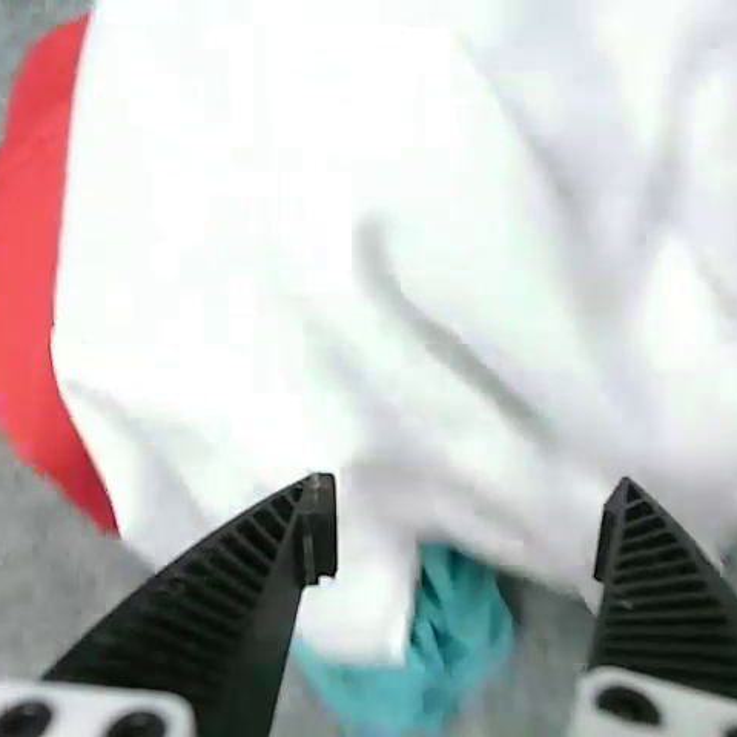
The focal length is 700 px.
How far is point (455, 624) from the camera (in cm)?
16.4
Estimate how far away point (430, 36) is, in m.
0.18
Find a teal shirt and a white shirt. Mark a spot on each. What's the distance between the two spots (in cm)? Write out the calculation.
Teal shirt: at (446, 647), depth ≈ 17.0 cm
White shirt: at (469, 261), depth ≈ 18.1 cm
Gap in the image plane ≈ 9.5 cm
Depth gap = 18.1 - 17.0 = 1.1 cm
Straight-line distance = √(gap in the image plane² + depth gap²) = √(9.5² + 1.1²) = 9.6 cm
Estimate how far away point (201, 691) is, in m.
0.08
